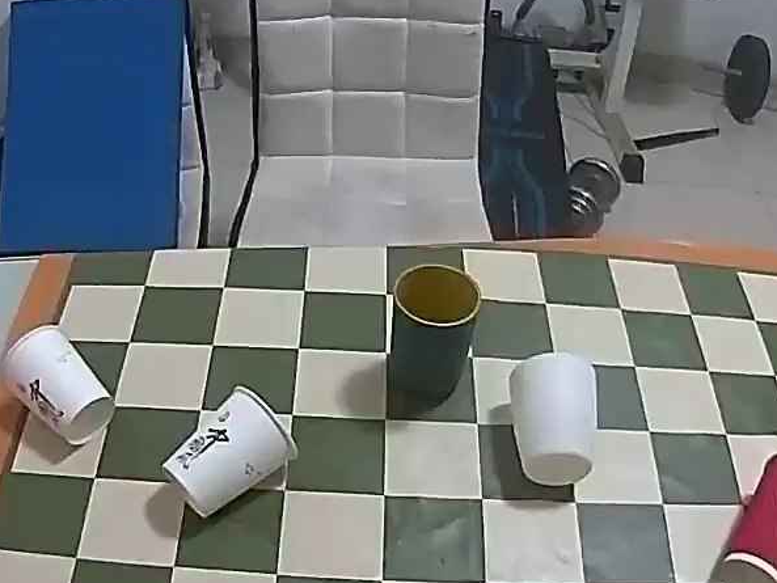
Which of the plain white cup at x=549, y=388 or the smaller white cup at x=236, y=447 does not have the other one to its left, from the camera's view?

the smaller white cup

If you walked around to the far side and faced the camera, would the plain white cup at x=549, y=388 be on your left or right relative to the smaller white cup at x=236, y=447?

left

